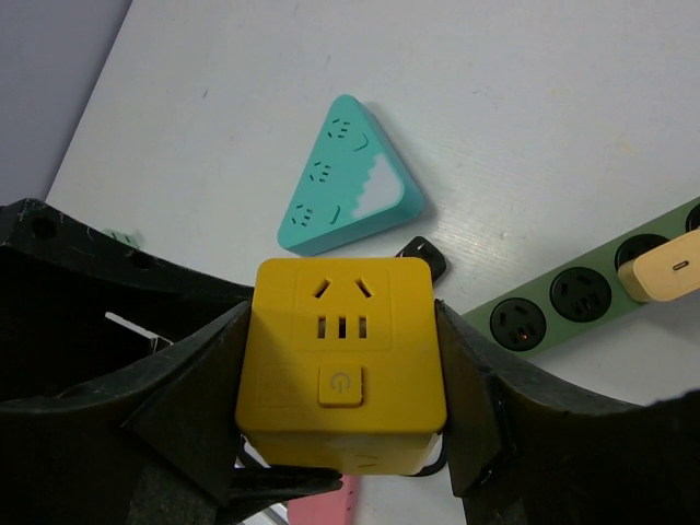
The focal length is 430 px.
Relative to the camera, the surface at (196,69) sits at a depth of 52 cm.
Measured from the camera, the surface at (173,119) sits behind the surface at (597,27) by 19 cm.
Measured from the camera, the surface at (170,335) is 16 cm away.
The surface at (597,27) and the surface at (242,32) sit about 38 cm from each other.
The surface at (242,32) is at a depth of 50 cm.
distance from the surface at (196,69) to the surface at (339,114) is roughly 25 cm
